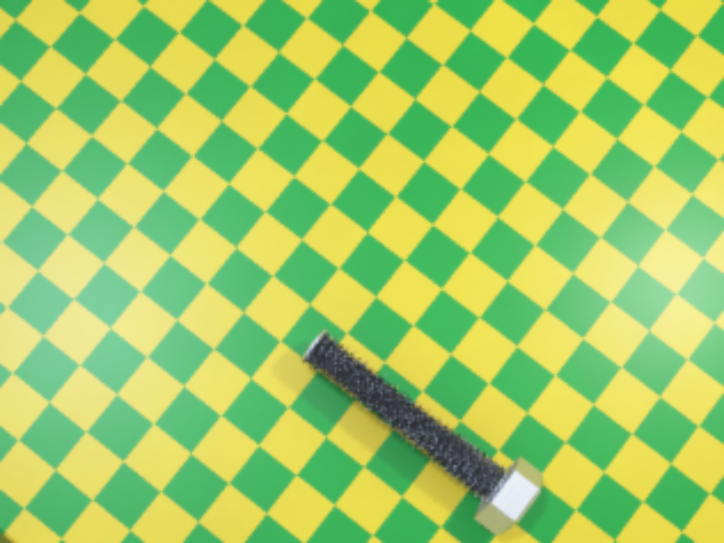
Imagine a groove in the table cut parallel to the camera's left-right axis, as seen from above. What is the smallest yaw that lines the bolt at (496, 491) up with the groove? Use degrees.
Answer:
37
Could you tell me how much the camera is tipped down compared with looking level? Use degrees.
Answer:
78
